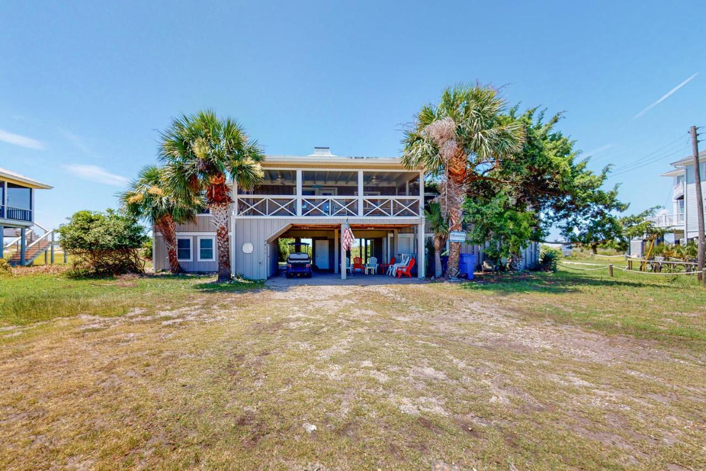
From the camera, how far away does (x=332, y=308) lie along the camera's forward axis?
785 cm

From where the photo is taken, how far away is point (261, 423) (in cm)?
273

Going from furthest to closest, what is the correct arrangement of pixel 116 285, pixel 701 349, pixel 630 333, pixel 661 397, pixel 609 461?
pixel 116 285
pixel 630 333
pixel 701 349
pixel 661 397
pixel 609 461

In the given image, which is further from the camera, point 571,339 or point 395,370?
point 571,339

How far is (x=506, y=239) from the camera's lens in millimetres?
12352

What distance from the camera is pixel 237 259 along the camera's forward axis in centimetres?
1398

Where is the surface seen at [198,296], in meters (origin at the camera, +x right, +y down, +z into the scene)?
(-4.97, 1.95, 9.41)

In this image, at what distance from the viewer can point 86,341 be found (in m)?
5.05

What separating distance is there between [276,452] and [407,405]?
54.5 inches

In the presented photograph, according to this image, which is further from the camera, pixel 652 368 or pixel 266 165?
pixel 266 165

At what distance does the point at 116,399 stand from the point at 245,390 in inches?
51.5

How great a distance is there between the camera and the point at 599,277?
13.6 m

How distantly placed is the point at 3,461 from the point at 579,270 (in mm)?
22230

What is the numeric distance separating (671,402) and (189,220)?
725 inches

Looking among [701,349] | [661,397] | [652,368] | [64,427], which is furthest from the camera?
[701,349]

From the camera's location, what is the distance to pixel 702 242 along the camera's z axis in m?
11.5

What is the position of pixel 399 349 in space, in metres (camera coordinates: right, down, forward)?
(0.74, 1.84, 4.73)

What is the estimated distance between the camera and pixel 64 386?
11.2 feet

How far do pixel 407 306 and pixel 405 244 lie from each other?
9014 mm

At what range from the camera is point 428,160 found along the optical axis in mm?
12422

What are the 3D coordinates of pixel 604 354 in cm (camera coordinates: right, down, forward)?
(394, 187, 459)

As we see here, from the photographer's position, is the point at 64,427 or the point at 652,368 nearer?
the point at 64,427

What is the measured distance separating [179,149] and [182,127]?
939 mm
